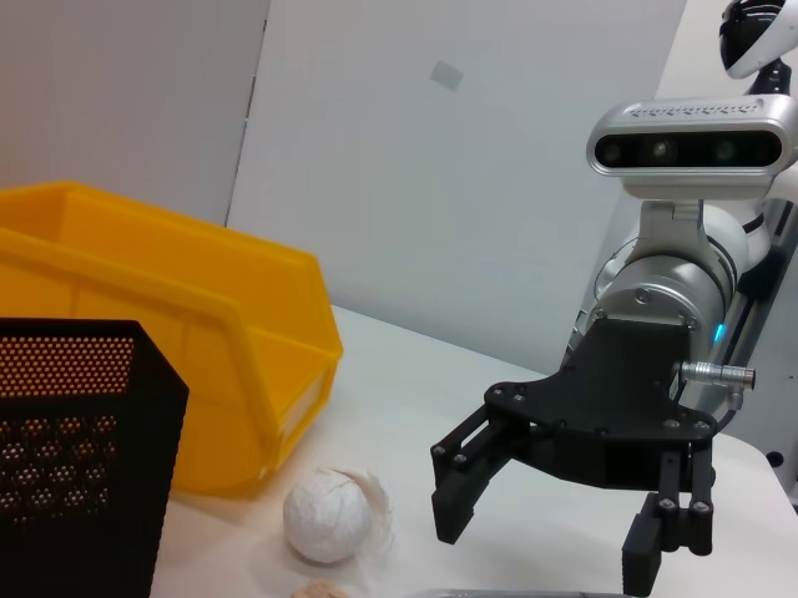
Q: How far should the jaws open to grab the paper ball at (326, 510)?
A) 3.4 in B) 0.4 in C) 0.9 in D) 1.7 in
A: D
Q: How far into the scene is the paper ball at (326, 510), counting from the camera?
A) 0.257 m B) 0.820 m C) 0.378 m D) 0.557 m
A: C
